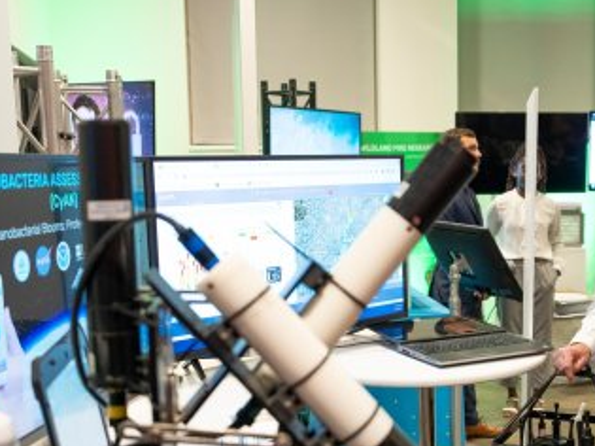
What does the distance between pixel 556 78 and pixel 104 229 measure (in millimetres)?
6462

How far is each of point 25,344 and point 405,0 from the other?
533 cm

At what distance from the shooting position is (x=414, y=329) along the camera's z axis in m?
2.36

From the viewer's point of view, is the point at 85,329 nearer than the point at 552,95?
Yes

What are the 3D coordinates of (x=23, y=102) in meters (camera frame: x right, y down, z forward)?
(-0.76, -0.33, 2.49)

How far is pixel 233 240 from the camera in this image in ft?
6.58

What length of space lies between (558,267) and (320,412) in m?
4.01

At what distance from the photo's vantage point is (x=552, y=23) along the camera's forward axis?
22.0ft

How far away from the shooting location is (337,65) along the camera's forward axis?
21.0 ft

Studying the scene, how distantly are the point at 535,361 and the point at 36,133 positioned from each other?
149 centimetres

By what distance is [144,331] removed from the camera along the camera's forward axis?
32.3 inches

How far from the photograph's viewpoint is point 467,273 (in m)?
2.79

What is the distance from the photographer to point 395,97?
6.32m

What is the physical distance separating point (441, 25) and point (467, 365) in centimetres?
474

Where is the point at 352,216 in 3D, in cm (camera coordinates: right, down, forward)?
(15, -2, 224)

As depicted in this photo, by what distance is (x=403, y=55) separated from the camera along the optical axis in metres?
6.30

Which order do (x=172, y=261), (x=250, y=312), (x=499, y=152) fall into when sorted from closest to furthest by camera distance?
(x=250, y=312)
(x=172, y=261)
(x=499, y=152)

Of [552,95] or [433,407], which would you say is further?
[552,95]

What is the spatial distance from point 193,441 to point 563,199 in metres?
6.39

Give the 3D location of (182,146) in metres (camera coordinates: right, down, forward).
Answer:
(-0.79, -0.53, 6.07)

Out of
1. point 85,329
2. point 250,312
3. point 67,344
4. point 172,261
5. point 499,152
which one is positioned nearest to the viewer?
point 250,312

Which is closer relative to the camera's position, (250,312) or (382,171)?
(250,312)

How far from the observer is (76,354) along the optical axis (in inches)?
33.9
